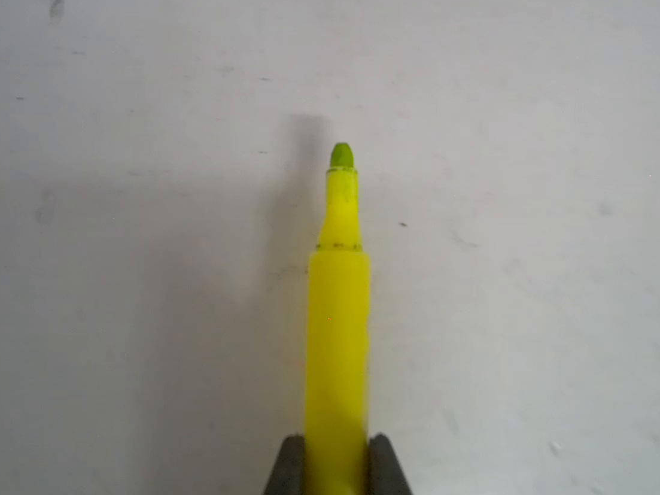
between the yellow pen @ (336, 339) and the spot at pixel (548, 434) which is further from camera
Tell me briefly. The spot at pixel (548, 434) sits farther back.
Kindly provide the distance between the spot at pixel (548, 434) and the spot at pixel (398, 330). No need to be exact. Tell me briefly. approx 2 inches
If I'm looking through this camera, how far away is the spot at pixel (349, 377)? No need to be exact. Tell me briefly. The camera is 3 inches from the spot at pixel (349, 377).
